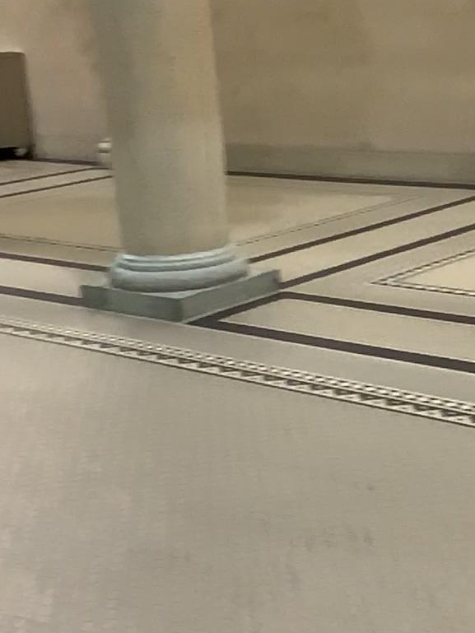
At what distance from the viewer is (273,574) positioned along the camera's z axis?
3445 mm

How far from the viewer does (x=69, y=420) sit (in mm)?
4830

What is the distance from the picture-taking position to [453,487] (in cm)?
395

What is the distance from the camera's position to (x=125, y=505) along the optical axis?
3.98 metres
